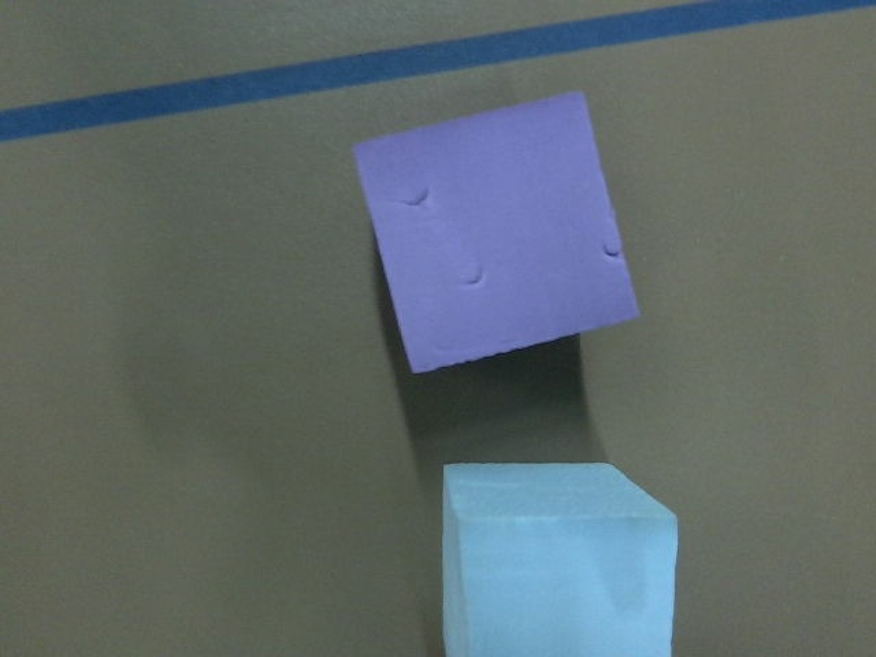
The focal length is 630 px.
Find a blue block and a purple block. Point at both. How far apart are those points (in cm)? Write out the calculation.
Blue block: pixel (561, 550), depth ≈ 15.4 cm
Purple block: pixel (490, 204), depth ≈ 15.8 cm
Offset across the image ≈ 8.7 cm
Depth offset = 15.8 − 15.4 = 0.4 cm
Total distance = √(offset across the image² + depth offset²) = √(8.7² + 0.4²) = 8.7 cm
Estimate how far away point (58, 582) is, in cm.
21.7
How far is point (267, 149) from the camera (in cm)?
21.4
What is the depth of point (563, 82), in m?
0.219
